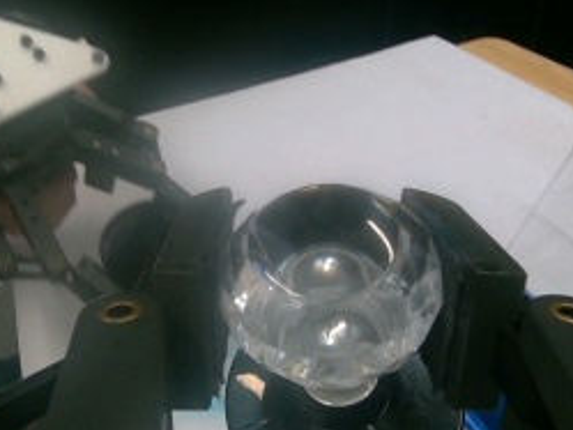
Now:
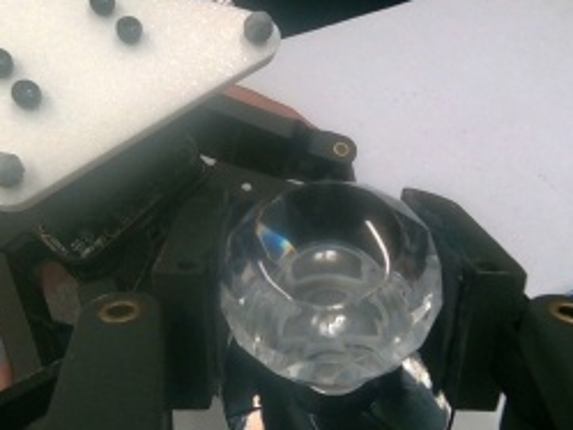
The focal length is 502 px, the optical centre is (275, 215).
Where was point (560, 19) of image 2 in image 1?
[426, 91]
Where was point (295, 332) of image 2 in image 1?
moved
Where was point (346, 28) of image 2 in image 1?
[253, 93]
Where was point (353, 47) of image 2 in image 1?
[258, 109]
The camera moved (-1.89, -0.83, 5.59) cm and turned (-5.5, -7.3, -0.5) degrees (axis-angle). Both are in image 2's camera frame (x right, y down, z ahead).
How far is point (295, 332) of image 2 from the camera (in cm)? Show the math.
Match in image 1: it moved, so can't triangulate
Depth ≈ 7.3 cm
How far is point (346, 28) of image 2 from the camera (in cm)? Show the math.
Match in image 1: (253, 93)
Lens distortion: small
Without the rotation = (253, 93) rotated by (5.5, 7.3, 0.5) degrees = (319, 40)
Parallax in x = 319 - 346 = -27 px
Pixels from centre = 319 - 275 = 44 px
Depth = (focal length · move right - pixels from centre · move ahead) / parallax = (502 · (-1.89) - 44 · 5.59) / (-27) = (-948.78 - 245.96) / (-27) = -1194.74 / (-27) = 44.2 cm
